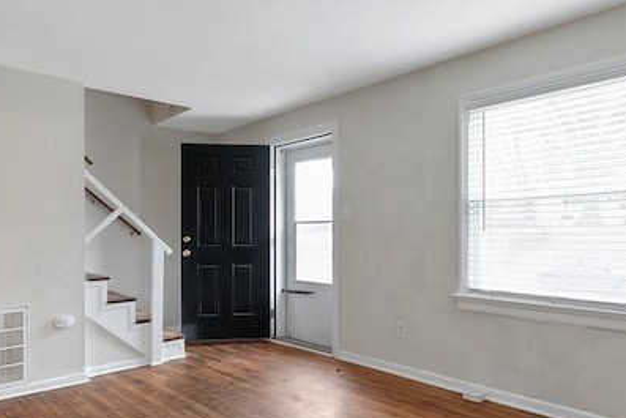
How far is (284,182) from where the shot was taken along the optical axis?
18.0 feet

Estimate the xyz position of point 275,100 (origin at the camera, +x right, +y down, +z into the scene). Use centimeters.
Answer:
(-36, -102, 464)

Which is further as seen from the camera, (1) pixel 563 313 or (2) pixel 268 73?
(2) pixel 268 73

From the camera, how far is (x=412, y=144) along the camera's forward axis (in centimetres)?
389

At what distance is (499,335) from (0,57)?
390cm

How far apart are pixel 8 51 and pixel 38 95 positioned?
46 centimetres

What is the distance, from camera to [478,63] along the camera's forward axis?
3453mm

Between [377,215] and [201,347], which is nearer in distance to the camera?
[377,215]

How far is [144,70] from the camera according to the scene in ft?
12.3

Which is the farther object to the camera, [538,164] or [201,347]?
[201,347]

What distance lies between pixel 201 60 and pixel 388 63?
1.37m

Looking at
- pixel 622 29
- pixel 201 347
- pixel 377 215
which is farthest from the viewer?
pixel 201 347

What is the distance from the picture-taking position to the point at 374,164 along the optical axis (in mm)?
4188

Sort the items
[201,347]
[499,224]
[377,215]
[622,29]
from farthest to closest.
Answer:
[201,347], [377,215], [499,224], [622,29]

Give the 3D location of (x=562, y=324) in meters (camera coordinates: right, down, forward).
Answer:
(1.52, 0.71, 3.00)

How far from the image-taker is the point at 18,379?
3524mm

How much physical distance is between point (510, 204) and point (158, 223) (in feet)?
12.7

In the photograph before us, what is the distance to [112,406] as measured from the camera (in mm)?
3283

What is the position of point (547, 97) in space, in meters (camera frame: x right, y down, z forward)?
(1.48, -0.70, 3.12)

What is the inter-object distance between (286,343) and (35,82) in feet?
10.9

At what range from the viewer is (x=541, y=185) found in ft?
10.3

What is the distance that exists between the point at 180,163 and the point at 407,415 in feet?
12.1

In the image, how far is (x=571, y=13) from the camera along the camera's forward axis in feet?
9.40
